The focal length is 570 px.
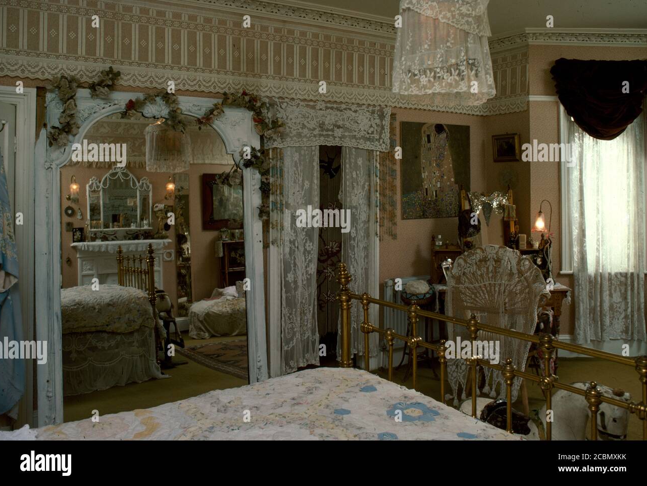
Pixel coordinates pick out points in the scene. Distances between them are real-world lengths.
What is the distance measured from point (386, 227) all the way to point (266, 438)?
152 inches

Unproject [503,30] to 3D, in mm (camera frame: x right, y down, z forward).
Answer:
(1903, -2251, 6024)

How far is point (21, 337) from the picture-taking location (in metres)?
4.04

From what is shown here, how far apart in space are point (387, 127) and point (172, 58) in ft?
7.19

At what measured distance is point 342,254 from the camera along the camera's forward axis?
5.70m

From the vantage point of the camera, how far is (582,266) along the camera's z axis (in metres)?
6.18

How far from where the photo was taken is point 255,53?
5.15 metres

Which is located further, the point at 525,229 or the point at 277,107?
the point at 525,229

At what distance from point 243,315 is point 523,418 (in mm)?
2563

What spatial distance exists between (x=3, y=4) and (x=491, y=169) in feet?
16.4

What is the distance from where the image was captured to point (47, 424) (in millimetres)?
4222

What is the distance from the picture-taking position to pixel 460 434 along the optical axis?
2252mm

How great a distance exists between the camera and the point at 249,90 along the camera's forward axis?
509 cm

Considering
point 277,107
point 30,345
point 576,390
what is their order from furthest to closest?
point 277,107
point 30,345
point 576,390

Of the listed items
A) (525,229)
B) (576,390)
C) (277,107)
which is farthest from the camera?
(525,229)

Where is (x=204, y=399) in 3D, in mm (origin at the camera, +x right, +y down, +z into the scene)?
(-577, 759, 2767)

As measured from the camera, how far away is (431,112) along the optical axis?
6215mm

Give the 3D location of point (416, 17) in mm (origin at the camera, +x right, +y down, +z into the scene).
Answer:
(450, -1089, 2752)

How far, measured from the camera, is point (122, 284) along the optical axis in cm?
447

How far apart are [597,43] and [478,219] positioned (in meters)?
2.34

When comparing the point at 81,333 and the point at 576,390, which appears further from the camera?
the point at 81,333

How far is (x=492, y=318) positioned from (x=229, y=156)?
2572 millimetres

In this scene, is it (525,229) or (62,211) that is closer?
(62,211)
